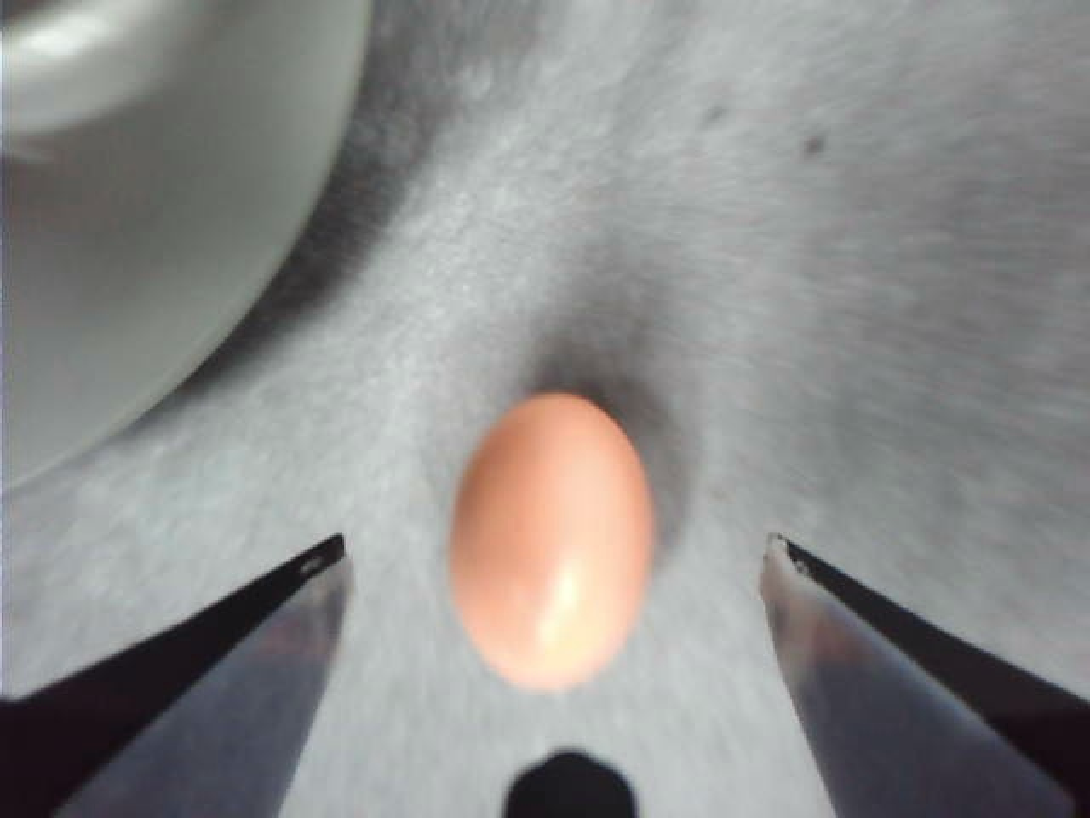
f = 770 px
Operator: 70 mm of clearance, enough for the egg?
Robot: yes
Operator: What is the depth value of the egg? Use mm. Digits only.
Robot: 152
